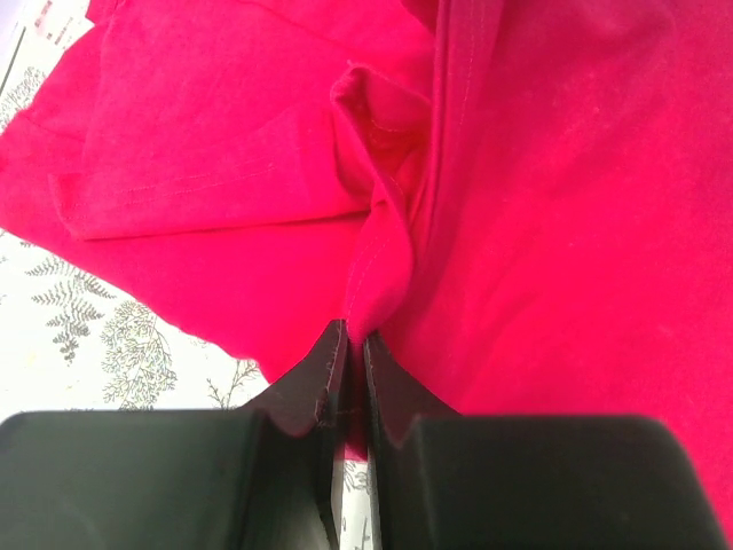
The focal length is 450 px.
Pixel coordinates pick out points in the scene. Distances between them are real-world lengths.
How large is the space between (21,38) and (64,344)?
0.211 meters

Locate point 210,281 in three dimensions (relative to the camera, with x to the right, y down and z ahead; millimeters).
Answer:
(-72, 1, 219)

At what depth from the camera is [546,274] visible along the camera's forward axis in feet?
0.541

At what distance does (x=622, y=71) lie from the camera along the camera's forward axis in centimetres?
16.0

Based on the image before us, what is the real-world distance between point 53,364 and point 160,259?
0.105 meters

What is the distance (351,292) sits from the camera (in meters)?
0.147

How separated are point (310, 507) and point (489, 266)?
122 mm

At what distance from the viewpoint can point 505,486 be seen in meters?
0.030

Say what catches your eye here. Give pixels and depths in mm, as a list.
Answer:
- crimson cloth [551,206]: 165 mm

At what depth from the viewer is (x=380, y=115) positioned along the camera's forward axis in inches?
5.49

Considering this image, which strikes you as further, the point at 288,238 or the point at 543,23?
the point at 288,238

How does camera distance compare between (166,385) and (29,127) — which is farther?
(29,127)

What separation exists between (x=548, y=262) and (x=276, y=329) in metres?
0.116

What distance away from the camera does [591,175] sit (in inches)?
6.37

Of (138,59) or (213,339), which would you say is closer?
(213,339)

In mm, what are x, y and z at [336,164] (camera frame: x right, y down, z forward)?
(-9, -47, 185)

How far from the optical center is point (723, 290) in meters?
0.150

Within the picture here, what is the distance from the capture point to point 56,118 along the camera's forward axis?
0.260 metres
